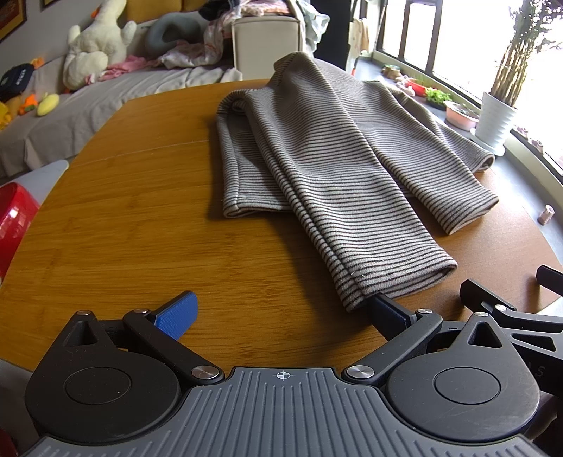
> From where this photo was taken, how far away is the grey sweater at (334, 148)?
242 millimetres
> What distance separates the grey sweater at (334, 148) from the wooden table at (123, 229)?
207 millimetres
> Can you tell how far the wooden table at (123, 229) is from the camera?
195 millimetres
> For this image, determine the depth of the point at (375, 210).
197 millimetres
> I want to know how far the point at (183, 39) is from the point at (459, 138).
1402 millimetres
